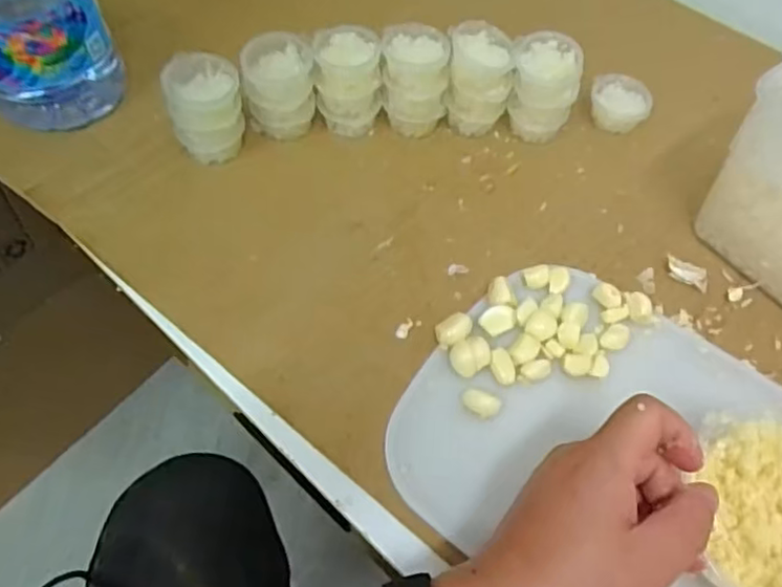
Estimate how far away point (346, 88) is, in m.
0.513
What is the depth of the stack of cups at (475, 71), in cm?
53.8
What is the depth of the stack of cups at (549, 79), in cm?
54.2
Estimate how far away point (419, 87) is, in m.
0.512
